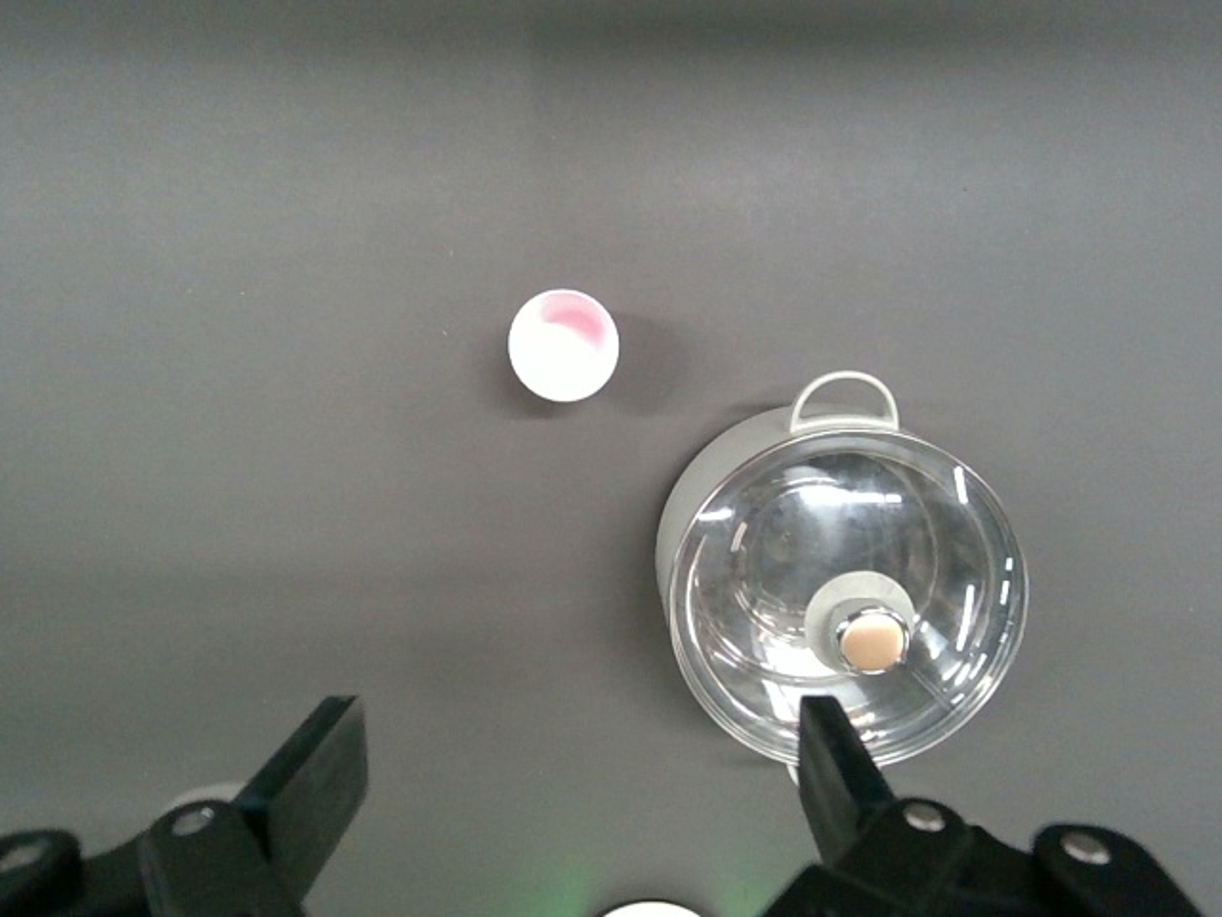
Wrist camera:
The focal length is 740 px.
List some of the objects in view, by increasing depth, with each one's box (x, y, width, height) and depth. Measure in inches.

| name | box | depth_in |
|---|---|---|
| white round object | [804, 569, 112, 105] | 17.2 |
| white pot | [655, 371, 244, 227] | 20.1 |
| clear glass lid | [668, 430, 359, 334] | 20.3 |
| white round object | [508, 288, 111, 115] | 21.7 |
| white round object | [162, 781, 82, 33] | 26.0 |

